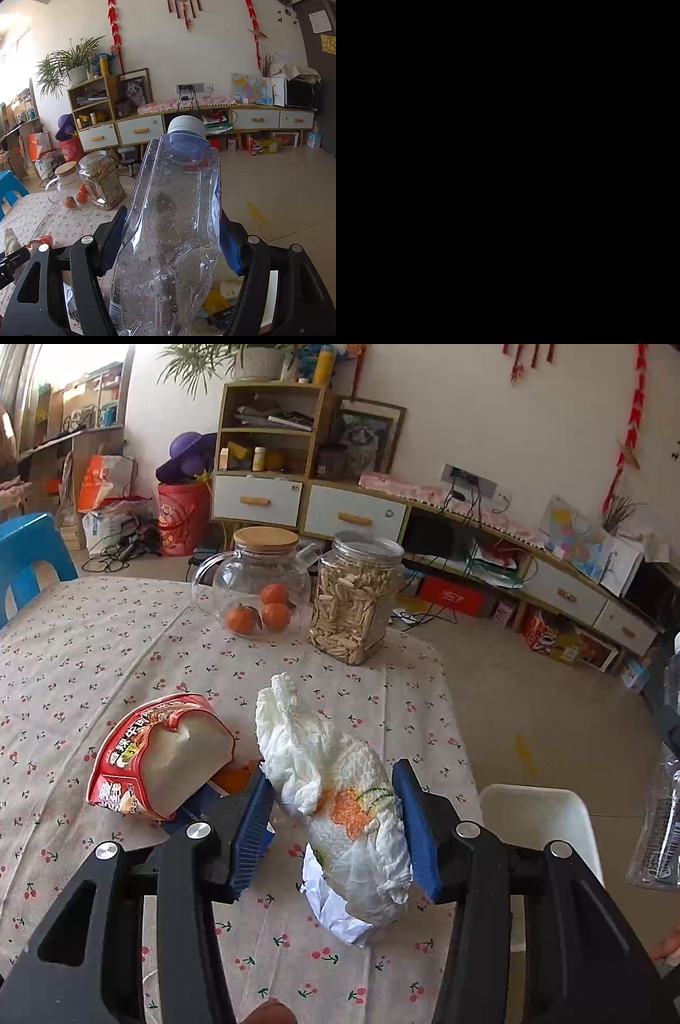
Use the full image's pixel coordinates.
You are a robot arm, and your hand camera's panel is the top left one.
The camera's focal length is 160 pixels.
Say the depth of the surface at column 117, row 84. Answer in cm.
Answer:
I'd estimate 127.3 cm.
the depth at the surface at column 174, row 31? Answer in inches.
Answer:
Estimated at 41.5 in.
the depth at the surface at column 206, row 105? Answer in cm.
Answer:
That's 114.3 cm.
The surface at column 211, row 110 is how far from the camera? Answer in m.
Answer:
1.130 m, roughly.
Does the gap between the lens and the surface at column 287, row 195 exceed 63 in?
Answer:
No
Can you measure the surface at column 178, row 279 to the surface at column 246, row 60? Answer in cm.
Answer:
~166.1 cm
